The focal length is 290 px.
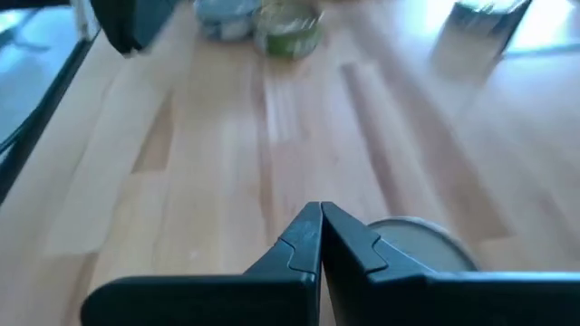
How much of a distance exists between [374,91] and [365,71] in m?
0.04

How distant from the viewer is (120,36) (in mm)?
127

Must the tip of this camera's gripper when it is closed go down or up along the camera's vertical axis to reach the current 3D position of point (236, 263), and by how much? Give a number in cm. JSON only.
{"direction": "down", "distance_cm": 5.3}

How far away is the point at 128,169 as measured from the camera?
261 millimetres

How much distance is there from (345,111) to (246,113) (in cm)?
10.2

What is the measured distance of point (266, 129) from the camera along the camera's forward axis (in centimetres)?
28.9

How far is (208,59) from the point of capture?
0.36 m

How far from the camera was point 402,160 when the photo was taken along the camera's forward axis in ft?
0.86

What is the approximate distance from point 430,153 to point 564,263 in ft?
0.39

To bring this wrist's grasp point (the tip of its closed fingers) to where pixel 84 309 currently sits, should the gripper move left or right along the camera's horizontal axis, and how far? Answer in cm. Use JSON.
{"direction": "left", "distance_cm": 3.6}

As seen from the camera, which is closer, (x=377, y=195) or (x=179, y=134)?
(x=377, y=195)

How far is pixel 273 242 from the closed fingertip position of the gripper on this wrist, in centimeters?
11.9

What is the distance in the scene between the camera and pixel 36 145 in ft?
0.92

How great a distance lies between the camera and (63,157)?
271mm

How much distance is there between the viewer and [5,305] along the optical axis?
194mm

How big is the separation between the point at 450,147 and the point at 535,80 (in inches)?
6.24

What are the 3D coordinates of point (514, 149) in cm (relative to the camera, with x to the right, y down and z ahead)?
(20.0, -1.3, 26.7)

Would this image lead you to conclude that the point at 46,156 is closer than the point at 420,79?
Yes

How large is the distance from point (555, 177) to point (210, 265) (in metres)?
0.29

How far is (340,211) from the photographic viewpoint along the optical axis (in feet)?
0.31

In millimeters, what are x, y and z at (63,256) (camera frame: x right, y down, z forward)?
(-170, 68, 213)

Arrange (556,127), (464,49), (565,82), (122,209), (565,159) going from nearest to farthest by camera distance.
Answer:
(122,209) → (565,159) → (556,127) → (565,82) → (464,49)

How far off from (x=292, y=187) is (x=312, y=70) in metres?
0.17

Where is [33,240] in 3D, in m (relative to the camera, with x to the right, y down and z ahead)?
(-0.199, 0.058, 0.221)

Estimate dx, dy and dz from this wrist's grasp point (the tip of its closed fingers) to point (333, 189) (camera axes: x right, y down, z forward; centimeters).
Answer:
(2.1, 0.3, 13.5)

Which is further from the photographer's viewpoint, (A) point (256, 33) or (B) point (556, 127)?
(A) point (256, 33)

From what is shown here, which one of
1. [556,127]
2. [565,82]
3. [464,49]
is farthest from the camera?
[464,49]
